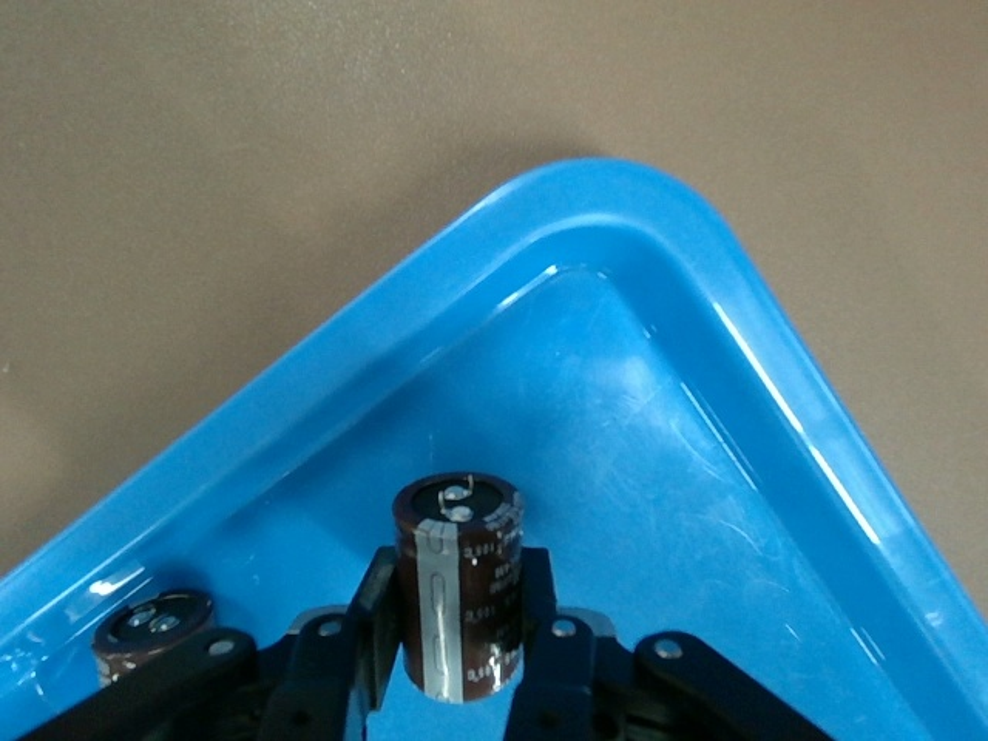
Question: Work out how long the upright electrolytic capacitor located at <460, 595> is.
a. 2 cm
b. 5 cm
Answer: b

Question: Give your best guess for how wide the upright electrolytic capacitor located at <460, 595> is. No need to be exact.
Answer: 3 cm.

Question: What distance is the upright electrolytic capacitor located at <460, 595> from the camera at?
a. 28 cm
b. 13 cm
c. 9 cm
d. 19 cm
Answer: b

